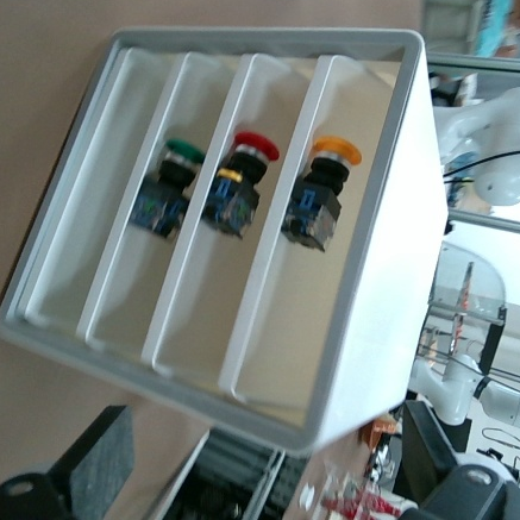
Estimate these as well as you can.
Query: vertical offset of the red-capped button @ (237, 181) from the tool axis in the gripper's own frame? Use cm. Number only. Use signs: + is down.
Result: -8.9
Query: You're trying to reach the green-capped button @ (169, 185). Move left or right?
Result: left
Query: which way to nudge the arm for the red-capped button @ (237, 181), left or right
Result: left
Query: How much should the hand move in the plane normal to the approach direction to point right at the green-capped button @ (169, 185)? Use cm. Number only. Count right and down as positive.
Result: -9.6, -8.8
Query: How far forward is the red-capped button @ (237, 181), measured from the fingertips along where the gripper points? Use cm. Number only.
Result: 18.9
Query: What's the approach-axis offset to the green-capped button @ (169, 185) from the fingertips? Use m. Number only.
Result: 0.221
